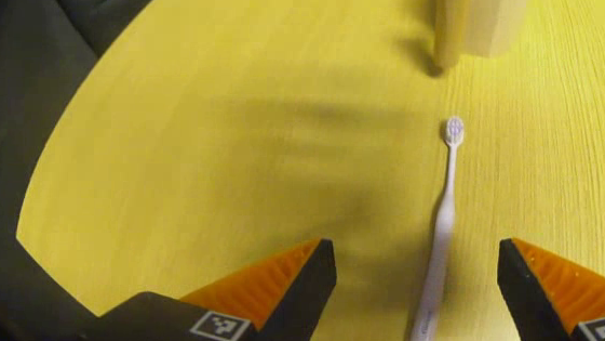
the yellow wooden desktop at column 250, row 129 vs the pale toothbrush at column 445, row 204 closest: the pale toothbrush
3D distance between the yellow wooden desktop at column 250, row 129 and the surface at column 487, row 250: 19.8 cm
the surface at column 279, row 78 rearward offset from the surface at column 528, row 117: 8.0 cm
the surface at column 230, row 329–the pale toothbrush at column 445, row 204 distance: 16.1 cm
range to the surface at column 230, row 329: 8.9 cm
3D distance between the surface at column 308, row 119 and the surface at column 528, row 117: 16.8 cm
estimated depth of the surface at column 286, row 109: 27.3 cm
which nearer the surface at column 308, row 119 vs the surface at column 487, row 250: the surface at column 487, row 250
